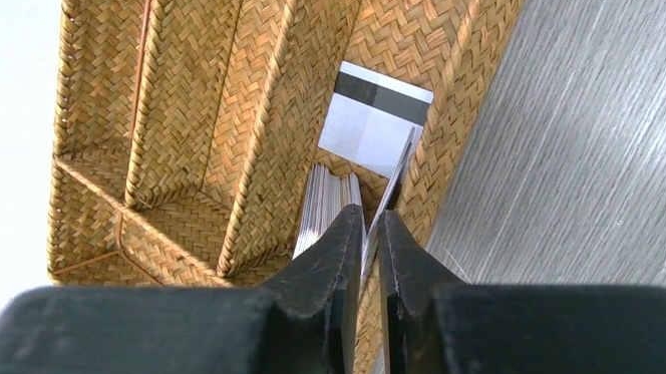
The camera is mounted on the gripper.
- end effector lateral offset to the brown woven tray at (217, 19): 9.6 centimetres left
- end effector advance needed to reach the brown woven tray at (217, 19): 15.8 centimetres
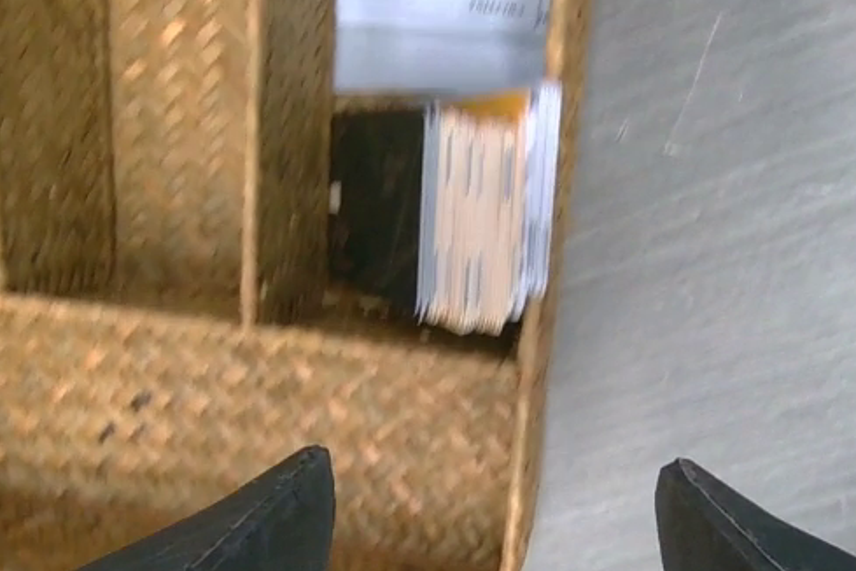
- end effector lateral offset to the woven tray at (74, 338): 17.1 centimetres left
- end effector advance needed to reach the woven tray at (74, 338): 12.3 centimetres
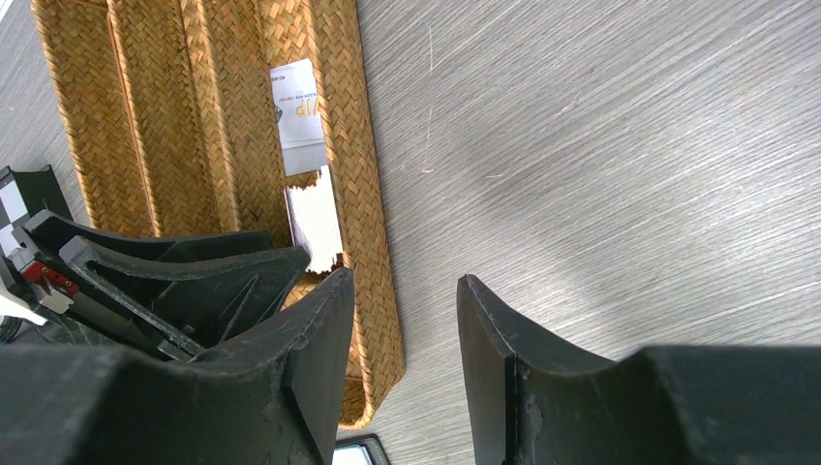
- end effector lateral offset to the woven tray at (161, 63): 20.0 centimetres left
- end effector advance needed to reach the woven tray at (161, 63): 23.5 centimetres
